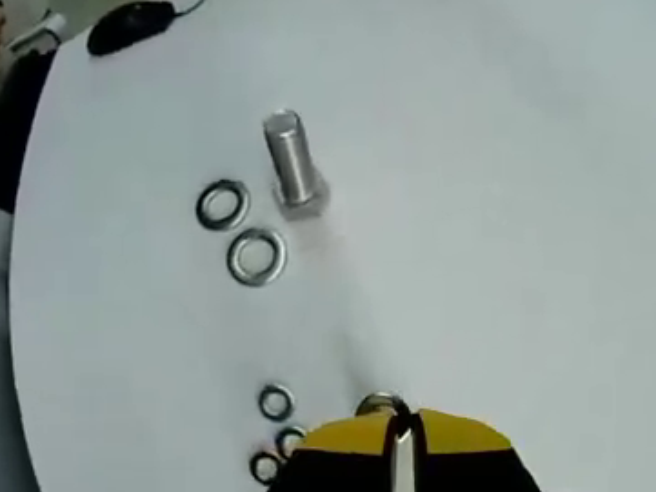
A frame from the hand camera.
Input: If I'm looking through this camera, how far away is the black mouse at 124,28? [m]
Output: Roughly 0.322 meters
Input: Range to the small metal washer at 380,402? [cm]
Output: Roughly 17.9 centimeters
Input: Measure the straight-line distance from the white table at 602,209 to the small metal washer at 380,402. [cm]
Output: Roughly 19.0 centimeters
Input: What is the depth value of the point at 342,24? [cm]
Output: Roughly 30.8 centimeters
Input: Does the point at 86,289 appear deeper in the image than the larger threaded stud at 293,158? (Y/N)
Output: Y
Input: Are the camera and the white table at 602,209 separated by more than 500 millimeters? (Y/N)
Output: N
